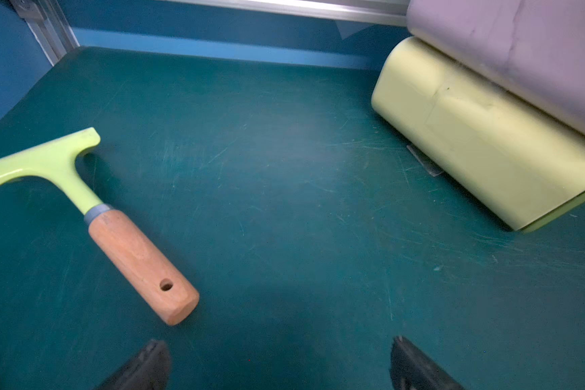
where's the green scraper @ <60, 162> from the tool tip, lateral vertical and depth 6.4 inches to the left, then 1.6 inches up, then 4.0 inches forward
